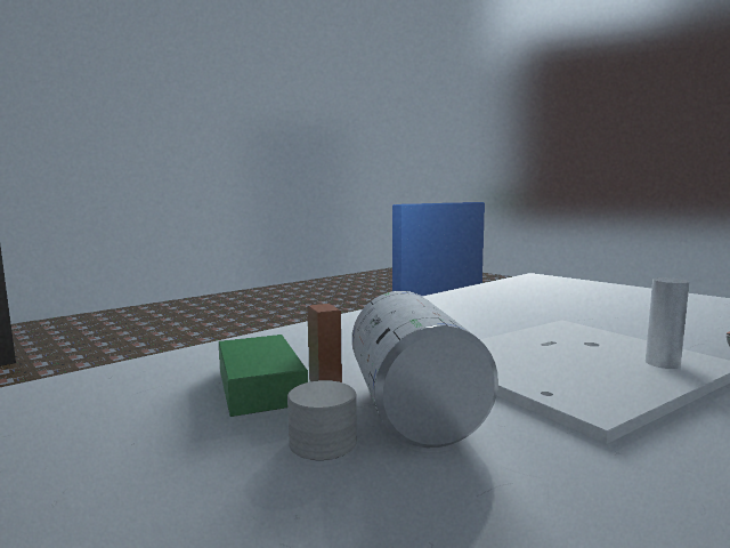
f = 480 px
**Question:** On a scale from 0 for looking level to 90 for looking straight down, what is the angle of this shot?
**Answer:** approximately 9°

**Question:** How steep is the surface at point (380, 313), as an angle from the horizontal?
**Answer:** approximately 36°

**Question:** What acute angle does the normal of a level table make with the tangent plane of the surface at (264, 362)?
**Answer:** approximately 90°

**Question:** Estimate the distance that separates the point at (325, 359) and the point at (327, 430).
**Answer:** approximately 3.9 inches

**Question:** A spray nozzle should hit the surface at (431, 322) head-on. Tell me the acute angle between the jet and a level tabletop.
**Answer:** approximately 88°

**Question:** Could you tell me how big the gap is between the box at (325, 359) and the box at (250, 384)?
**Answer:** approximately 0.4 inches

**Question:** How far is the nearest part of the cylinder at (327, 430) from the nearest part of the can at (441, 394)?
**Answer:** approximately 0.3 inches

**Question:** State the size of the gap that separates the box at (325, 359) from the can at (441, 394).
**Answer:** approximately 0.3 inches

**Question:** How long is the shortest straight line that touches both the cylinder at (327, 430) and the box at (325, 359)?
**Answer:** approximately 2.2 inches

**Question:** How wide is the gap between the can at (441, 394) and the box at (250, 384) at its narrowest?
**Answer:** approximately 1.4 inches

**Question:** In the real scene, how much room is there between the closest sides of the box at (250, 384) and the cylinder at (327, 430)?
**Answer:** approximately 1.4 inches

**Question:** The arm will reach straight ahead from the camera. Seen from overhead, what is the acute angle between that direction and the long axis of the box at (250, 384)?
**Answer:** approximately 20°

